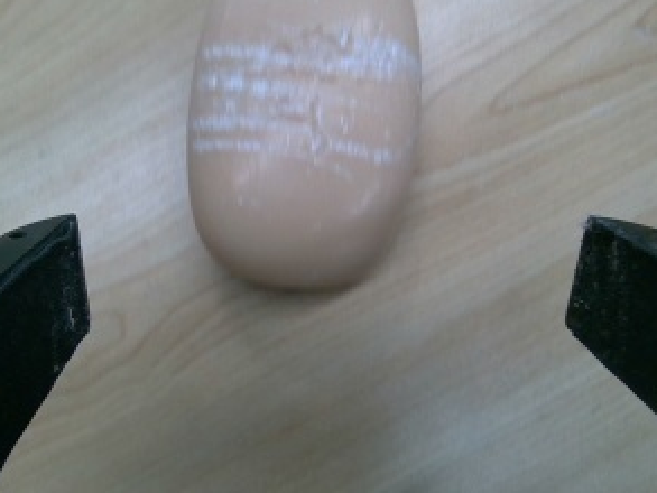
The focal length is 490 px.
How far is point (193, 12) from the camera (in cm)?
14.4
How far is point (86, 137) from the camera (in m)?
0.14
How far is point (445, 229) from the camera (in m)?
0.14
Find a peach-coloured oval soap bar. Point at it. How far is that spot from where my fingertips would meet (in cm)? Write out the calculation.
Where the fingertips would meet: at (319, 233), depth ≈ 11.2 cm
Peach-coloured oval soap bar: at (306, 95), depth ≈ 11.4 cm
Ahead = object depth - fingertip depth = 11.4 - 11.2 = 0.2 cm
Right of the fingertips ≈ -0.3 cm
Down from the fingertips ≈ -3.2 cm
Straight-line distance = √(ahead² + right² + down²) = √(0.2² + (-0.3)² + (-3.2)²) = 3.2 cm
